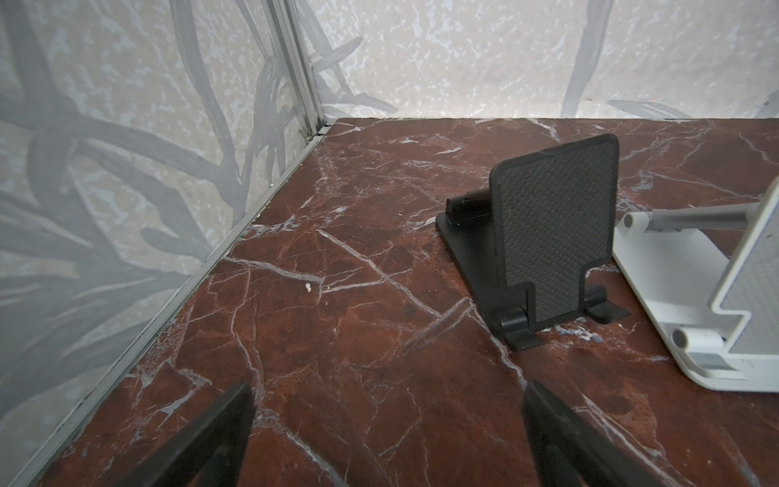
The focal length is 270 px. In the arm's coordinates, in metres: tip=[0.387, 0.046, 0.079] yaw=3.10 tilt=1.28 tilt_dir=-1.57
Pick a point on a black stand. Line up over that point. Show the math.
Black stand: pixel (551, 235)
Going straight down, the gripper lands at: (403, 451)
Offset right in the image ≈ 0.088 m
Offset up in the image ≈ 0.073 m
Image right, in the arm's axes = (cos(yaw), sin(yaw)) = (cos(3.10), sin(3.10)) = (-0.999, 0.042)
Image up, in the arm's axes = (-sin(yaw), cos(yaw)) = (-0.042, -0.999)
Move = offset right × image right + offset up × image up = 0.088 × (-0.999, 0.042) + 0.073 × (-0.042, -0.999) = (-0.091, -0.069) m
New position = tip + move = (0.387, 0.046) + (-0.091, -0.069) = (0.296, -0.023) m
Distance to move = √((-0.091)² + (-0.069)²) = 0.114 m
Lined up before moving (within 0.02 m)? 0.114 ≥ 0.02, so no
